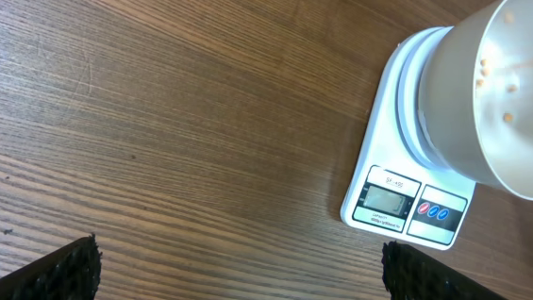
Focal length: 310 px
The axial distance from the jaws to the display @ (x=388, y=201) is 6.7 inches.
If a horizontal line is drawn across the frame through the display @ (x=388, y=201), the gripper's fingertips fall below it.
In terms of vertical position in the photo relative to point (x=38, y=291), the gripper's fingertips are further up.
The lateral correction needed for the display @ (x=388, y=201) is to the right.
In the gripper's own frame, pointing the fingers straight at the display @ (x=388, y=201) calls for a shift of 5.3 inches to the right and 4.1 inches down.
